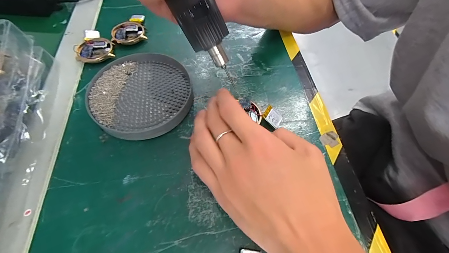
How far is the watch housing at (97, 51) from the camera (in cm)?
27.2
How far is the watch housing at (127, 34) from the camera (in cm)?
29.3
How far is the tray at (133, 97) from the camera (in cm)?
23.4
